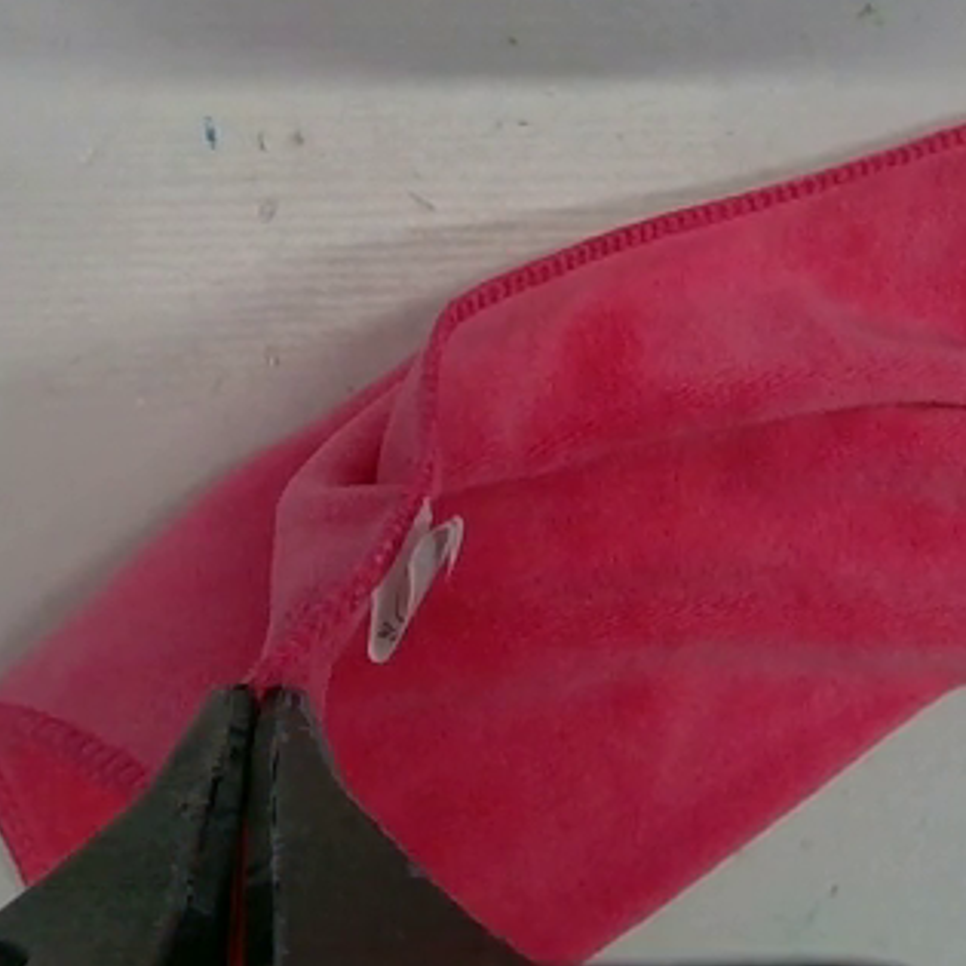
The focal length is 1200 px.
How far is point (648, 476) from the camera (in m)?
0.261
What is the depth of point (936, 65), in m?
0.283
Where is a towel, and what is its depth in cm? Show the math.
Location: (789, 461)
Edges: (525, 268), (778, 816)
Apparent size = sqrt((778 - 525)^2 + (816 - 268)^2) = 604 px
Actual size: about 14.2 cm
Distance = focal length * actual size / apparent size = 1200 * 14.2 / 604 = 28.2 cm
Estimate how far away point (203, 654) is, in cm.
23.5
